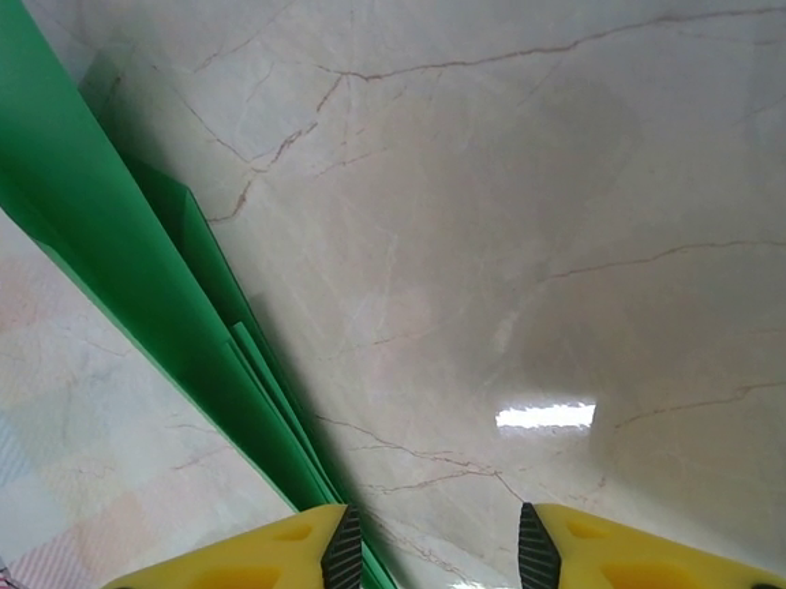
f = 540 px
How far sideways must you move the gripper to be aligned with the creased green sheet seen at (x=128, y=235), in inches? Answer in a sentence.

The TCP must translate sideways to align with the creased green sheet seen at (x=128, y=235), by 3.0 in left.

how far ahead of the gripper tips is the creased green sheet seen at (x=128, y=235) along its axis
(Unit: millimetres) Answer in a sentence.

The fingertips would draw level with the creased green sheet seen at (x=128, y=235) after a forward move of 61 mm.

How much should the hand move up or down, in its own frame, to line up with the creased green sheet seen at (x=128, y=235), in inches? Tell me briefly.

It's 1.4 in up in the gripper's frame.

